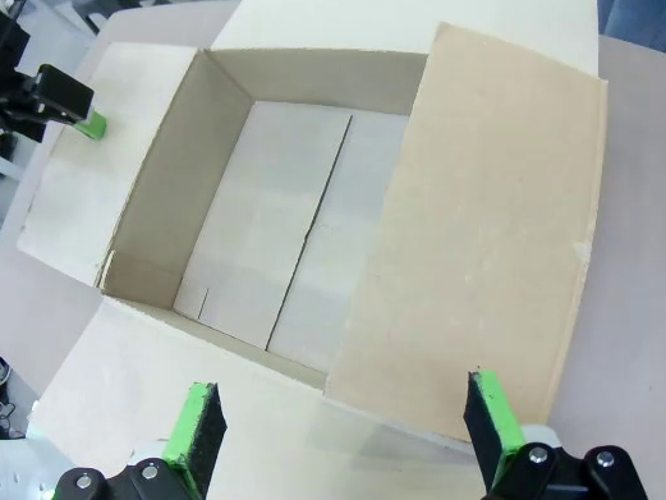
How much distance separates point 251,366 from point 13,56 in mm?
304

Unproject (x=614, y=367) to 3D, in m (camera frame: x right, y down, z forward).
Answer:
(0.218, 0.090, 0.305)

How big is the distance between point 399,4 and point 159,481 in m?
0.38

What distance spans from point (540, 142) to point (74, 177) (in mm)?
392

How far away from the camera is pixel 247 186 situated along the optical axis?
0.46 metres

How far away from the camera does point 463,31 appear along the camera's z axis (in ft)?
0.89

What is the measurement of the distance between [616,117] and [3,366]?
2394mm

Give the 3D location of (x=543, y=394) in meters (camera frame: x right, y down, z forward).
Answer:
(0.115, 0.078, 0.226)

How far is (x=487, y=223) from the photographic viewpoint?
0.24m

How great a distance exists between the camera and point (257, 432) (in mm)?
274

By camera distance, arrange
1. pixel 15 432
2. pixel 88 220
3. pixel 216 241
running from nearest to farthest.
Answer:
pixel 88 220 < pixel 216 241 < pixel 15 432

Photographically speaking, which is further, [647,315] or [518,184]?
[647,315]

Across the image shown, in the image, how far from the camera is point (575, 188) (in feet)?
0.81

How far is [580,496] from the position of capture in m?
0.08

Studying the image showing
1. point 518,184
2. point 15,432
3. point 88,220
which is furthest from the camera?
point 15,432

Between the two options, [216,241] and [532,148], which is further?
[216,241]

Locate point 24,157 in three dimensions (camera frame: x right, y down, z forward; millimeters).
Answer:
(-1788, -543, 2241)

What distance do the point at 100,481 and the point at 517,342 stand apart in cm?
21.1

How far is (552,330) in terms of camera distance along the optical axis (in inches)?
9.14

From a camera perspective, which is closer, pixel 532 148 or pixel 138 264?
pixel 532 148

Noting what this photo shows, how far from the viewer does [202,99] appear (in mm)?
419

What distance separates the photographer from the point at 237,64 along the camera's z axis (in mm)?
419

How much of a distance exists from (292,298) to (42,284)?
0.39 m
